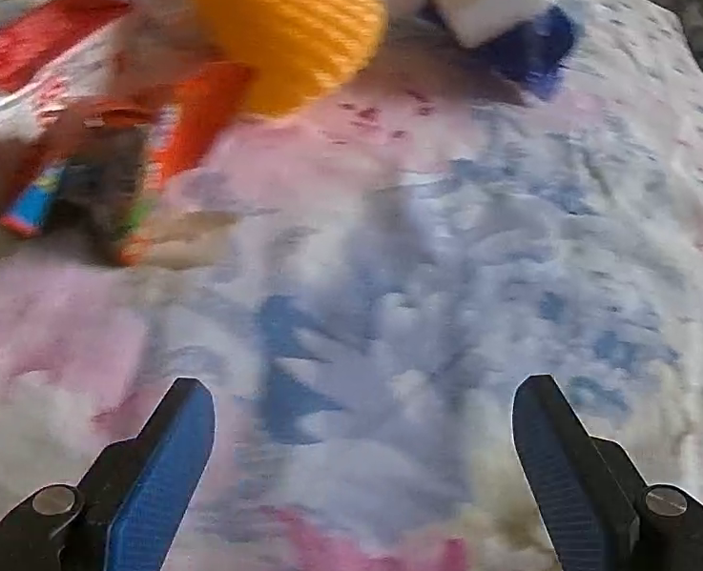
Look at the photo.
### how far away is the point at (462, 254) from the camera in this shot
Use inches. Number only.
8.2

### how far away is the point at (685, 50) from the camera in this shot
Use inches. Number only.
14.7

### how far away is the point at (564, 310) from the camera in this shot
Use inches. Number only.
7.9

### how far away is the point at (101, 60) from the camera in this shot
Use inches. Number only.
7.6

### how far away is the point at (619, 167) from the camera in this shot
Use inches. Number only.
10.0

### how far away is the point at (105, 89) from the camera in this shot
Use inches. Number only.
8.0

